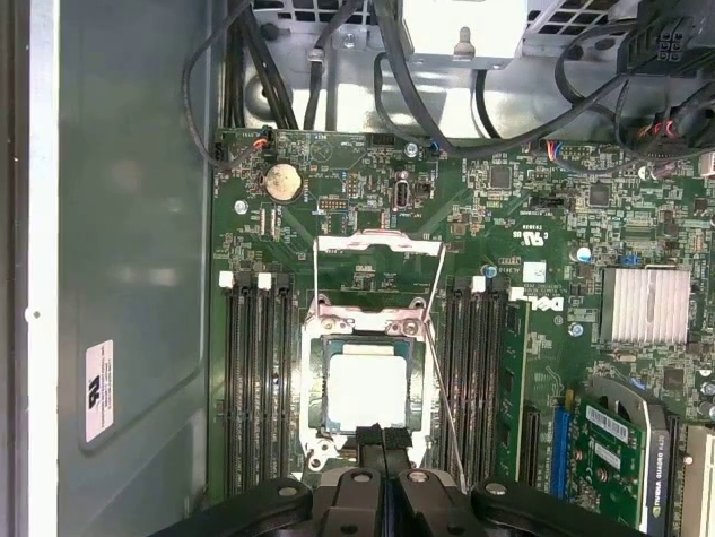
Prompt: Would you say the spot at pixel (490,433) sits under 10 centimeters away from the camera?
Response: No

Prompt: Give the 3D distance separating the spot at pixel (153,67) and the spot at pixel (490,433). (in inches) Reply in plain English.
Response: Straight-line distance, the spot at pixel (153,67) to the spot at pixel (490,433): 10.0 inches.

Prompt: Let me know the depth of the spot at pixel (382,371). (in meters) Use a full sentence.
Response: Seen from the camera, the spot at pixel (382,371) lies at a depth of 0.252 meters.

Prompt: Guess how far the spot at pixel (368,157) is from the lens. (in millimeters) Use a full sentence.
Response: The spot at pixel (368,157) lies at roughly 257 millimeters from the camera.

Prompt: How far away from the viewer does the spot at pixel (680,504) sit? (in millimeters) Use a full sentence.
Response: From the viewpoint of this photo, the spot at pixel (680,504) is 265 millimeters away.

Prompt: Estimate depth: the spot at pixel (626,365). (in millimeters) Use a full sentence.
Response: The spot at pixel (626,365) is at a depth of 264 millimeters.

